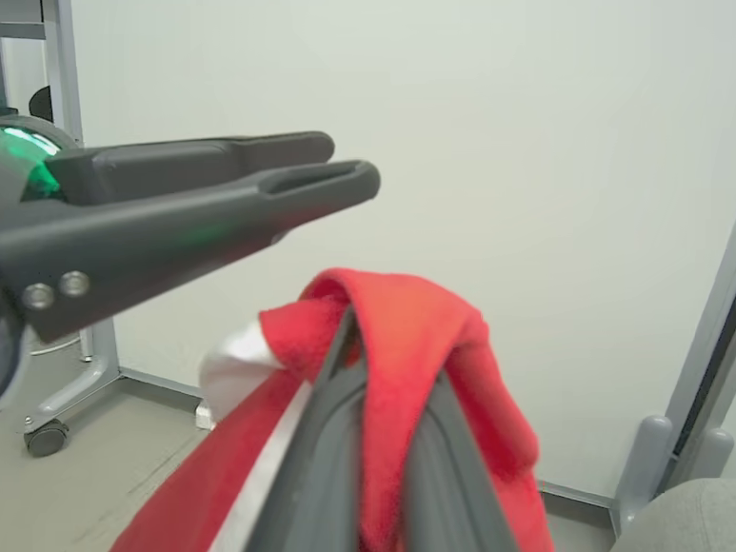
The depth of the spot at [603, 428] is 66.6 centimeters.
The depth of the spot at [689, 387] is 61.1 centimeters.
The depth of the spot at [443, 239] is 65.1 centimeters.
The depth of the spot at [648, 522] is 40.3 centimeters.
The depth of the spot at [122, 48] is 71.3 centimeters.
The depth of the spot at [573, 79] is 54.2 centimeters.
